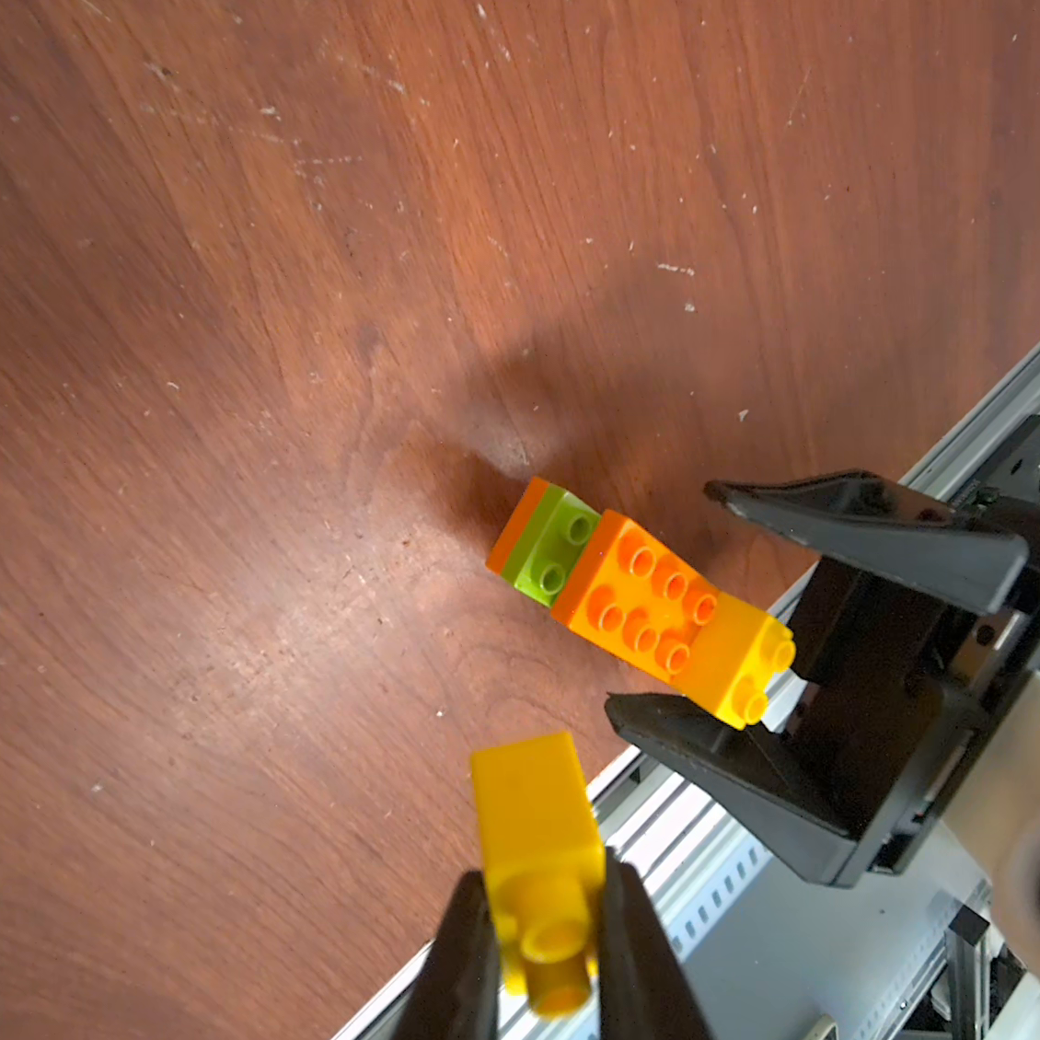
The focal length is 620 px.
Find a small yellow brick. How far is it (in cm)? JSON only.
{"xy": [530, 805], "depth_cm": 7.7}
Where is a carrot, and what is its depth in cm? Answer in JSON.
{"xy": [635, 601], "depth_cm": 17.6}
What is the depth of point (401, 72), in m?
0.168
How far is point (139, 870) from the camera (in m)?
0.188
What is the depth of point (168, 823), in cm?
18.9
